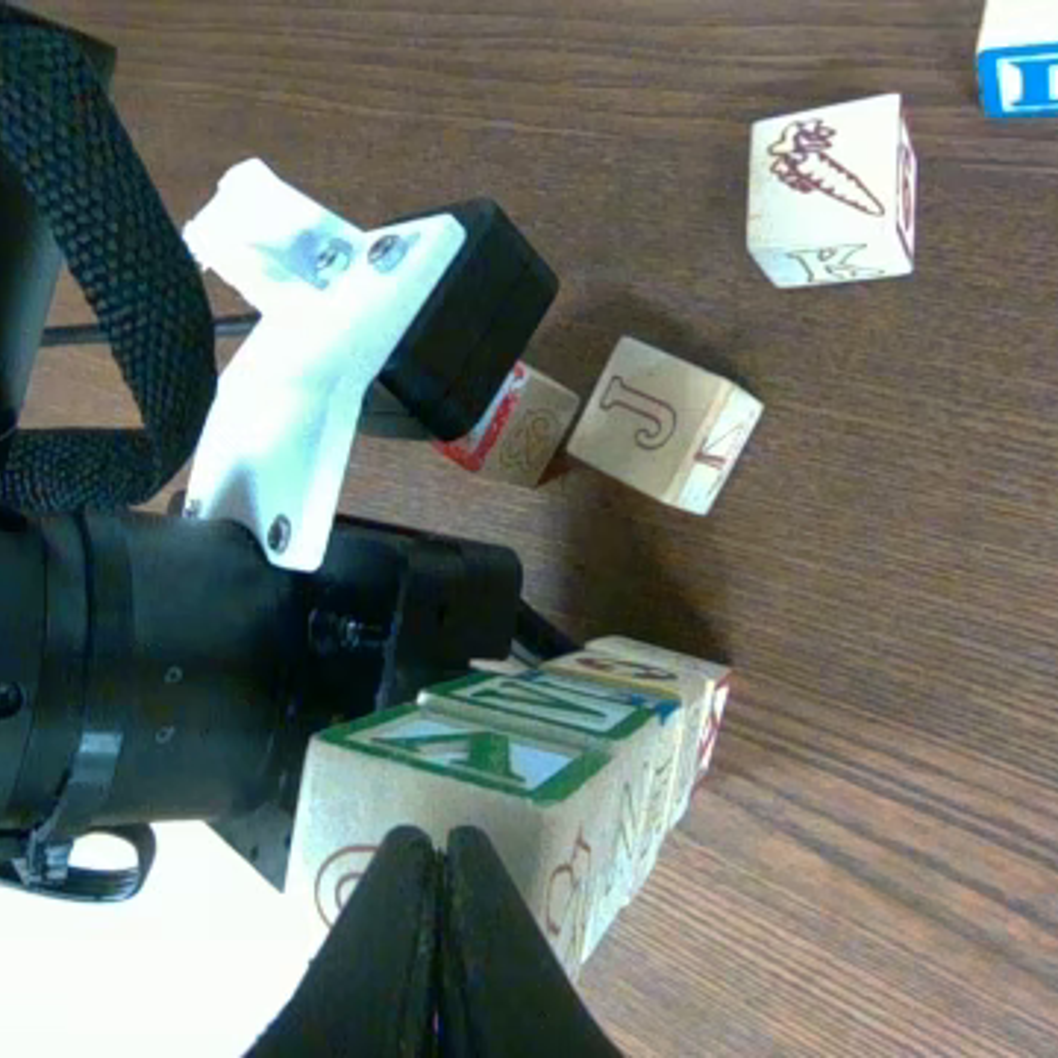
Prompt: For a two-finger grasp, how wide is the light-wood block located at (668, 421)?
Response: roughly 3.7 centimetres

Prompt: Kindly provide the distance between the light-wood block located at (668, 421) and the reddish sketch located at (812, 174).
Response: My estimate is 6.0 centimetres.

